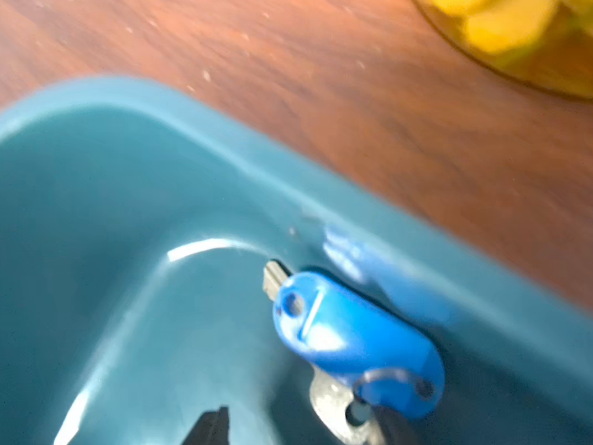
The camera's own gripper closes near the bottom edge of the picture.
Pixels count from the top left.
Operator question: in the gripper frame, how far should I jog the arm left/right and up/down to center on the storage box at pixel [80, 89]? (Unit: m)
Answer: Move the gripper 0.040 metres left and 0.076 metres up.
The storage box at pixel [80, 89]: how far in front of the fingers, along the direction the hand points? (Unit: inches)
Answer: 0.6 inches ahead.
